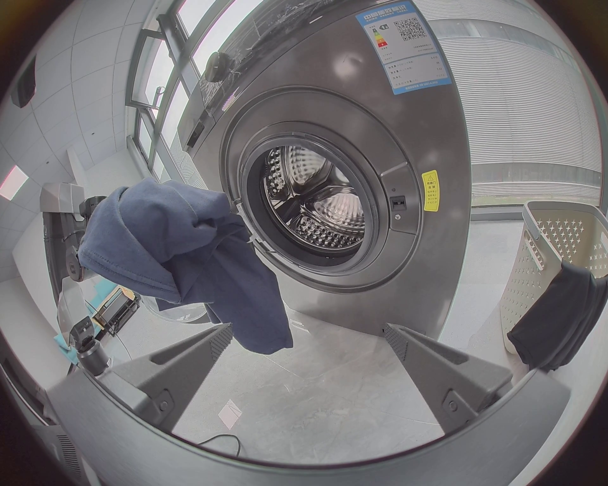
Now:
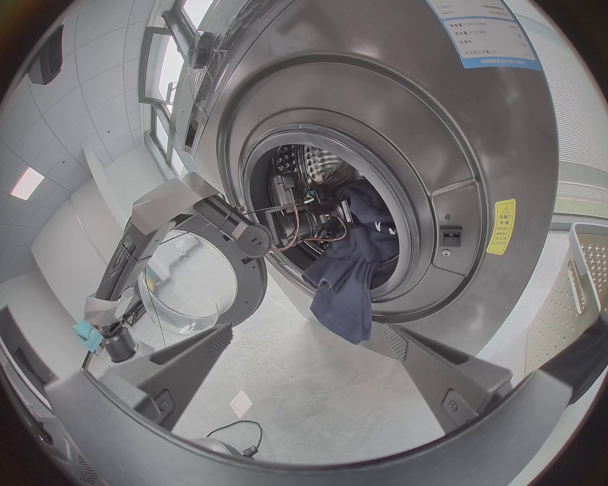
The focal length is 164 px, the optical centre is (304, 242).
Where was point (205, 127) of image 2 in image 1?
[210, 131]
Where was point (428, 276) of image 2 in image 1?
[389, 239]
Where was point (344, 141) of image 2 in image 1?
[321, 144]
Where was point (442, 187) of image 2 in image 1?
[387, 169]
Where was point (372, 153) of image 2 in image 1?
[340, 151]
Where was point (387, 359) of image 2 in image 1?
[371, 338]
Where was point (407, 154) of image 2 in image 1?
[362, 150]
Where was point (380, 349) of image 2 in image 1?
[363, 328]
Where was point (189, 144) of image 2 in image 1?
[190, 145]
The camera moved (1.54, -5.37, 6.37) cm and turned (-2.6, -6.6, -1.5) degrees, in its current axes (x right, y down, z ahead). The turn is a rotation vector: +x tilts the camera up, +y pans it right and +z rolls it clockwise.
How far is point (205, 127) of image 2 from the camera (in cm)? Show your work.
Same point in image 1: (210, 131)
Lens distortion: too large to triangulate
Estimated depth: about 23.0 cm
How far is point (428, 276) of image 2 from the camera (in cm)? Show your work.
Same point in image 1: (389, 239)
Lens distortion: too large to triangulate
Estimated depth: about 17.2 cm
